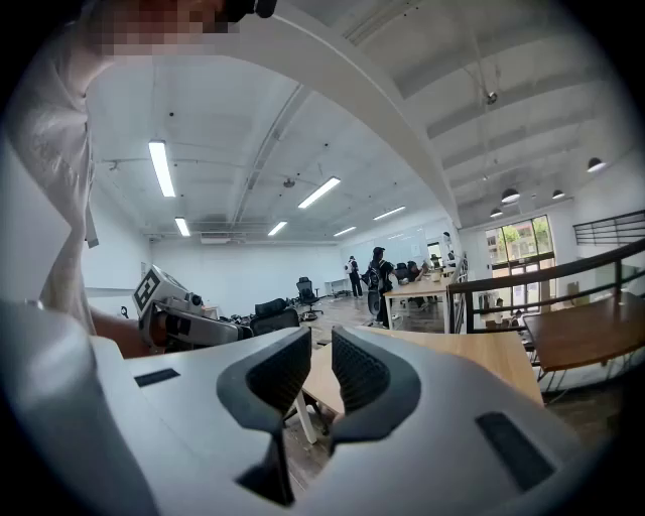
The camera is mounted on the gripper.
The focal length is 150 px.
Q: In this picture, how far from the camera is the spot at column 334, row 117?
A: 1.98 m
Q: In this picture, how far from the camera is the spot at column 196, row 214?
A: 3.49 m
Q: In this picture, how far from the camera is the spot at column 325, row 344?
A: 1.29 m
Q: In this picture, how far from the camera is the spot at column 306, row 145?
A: 2.52 m
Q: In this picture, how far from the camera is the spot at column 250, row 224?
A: 5.25 m
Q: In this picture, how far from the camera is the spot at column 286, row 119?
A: 1.72 m
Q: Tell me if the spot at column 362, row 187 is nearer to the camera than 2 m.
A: no
